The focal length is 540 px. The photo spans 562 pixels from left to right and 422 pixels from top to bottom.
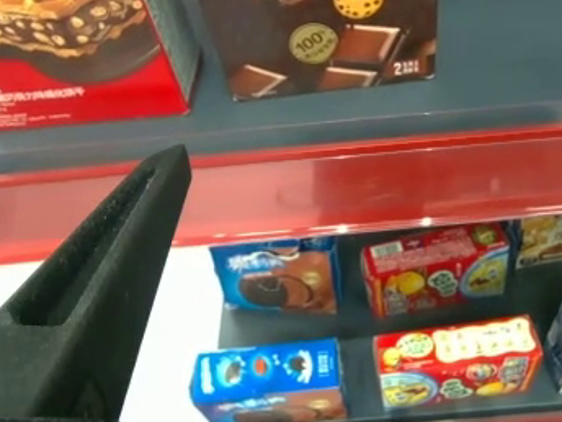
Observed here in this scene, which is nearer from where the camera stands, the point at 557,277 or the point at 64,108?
the point at 64,108

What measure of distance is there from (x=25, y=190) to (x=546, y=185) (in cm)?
20.9

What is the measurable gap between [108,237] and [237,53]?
5.15 inches

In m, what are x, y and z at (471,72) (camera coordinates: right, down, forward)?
(0.081, -0.059, 0.218)

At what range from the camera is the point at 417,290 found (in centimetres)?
54.2

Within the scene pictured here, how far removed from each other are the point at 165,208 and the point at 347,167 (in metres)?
0.106

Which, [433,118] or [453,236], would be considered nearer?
[433,118]

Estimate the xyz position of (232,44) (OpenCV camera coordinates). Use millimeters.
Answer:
(-18, -64, 211)

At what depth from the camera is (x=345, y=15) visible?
199mm

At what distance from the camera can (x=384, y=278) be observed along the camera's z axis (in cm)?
52.5

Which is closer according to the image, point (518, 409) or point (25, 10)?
point (25, 10)

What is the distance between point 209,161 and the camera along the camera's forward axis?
216 millimetres

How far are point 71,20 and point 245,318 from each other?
0.432 metres

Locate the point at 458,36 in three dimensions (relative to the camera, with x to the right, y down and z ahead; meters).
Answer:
(0.082, -0.080, 0.235)

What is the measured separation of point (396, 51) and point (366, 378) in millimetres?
394

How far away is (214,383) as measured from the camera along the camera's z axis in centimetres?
47.0

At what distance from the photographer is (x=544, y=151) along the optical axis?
198 mm

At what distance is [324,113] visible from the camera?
216 mm

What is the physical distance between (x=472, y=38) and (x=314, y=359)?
316 mm

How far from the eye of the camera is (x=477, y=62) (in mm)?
222

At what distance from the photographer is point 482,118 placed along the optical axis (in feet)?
0.669
